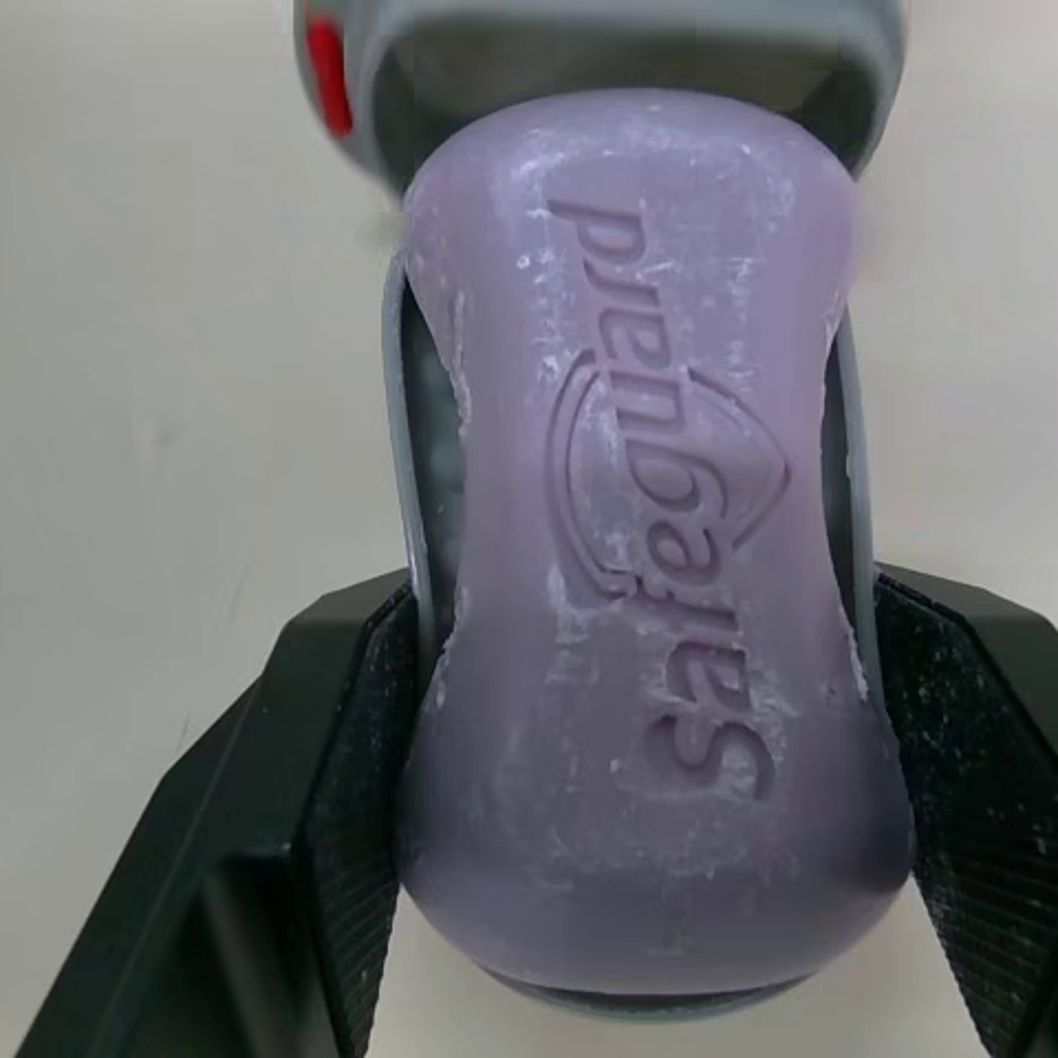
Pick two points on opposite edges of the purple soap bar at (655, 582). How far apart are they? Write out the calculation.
Actual size ≈ 8.2 cm
Edge pixels: (655, 91), (655, 995)
Size in pixels = 995 − 91 = 904 px
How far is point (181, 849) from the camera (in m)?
0.059
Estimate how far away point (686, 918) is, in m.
0.069
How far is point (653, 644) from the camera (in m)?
0.072
